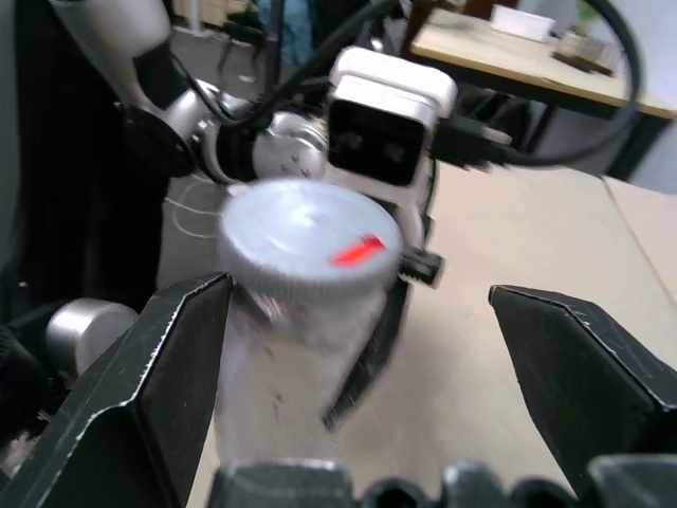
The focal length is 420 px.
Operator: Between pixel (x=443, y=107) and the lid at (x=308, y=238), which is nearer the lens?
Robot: The lid at (x=308, y=238)
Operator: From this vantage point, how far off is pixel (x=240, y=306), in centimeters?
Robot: 10.8 cm
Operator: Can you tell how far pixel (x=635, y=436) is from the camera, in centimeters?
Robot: 6.0 cm
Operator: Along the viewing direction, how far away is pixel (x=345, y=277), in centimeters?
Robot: 9.8 cm
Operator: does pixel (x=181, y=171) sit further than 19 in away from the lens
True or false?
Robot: False
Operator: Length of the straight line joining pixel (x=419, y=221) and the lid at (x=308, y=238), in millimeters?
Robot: 108 mm
